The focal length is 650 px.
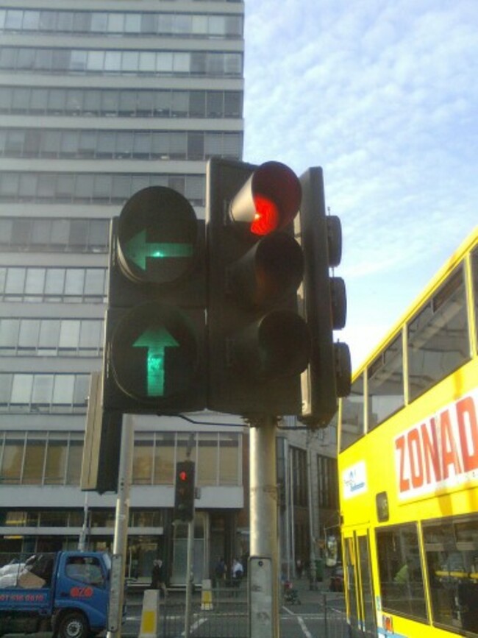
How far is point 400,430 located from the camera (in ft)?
22.0

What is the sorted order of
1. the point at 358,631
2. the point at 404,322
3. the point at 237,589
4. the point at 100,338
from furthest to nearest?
the point at 100,338 → the point at 237,589 → the point at 358,631 → the point at 404,322

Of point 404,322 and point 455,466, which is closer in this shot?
point 455,466

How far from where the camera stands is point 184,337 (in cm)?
266

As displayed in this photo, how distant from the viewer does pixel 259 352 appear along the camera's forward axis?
2648 mm

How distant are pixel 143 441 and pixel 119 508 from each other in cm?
2285

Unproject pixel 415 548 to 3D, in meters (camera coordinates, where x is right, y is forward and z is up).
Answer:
(1.65, 6.04, -2.14)

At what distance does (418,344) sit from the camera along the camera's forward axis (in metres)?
6.56

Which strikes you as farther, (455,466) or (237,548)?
(237,548)

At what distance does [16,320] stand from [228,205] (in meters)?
33.3

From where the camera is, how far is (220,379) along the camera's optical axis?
9.05ft

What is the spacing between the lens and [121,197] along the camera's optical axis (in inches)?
1462

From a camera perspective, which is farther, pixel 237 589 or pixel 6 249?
pixel 6 249

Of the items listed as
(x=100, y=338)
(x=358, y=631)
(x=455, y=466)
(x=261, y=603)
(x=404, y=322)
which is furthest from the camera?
(x=100, y=338)

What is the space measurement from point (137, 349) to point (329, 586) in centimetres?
3529

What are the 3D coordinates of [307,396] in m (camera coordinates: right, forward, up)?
(0.30, 2.80, -0.33)

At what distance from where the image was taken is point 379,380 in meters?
7.85

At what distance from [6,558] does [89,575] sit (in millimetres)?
2739

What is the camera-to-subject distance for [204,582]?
894 inches

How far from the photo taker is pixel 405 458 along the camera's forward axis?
21.1ft

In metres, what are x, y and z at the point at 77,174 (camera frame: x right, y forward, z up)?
(-9.35, 37.44, 8.35)

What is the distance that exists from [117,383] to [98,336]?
107 feet

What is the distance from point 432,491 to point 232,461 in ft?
90.8
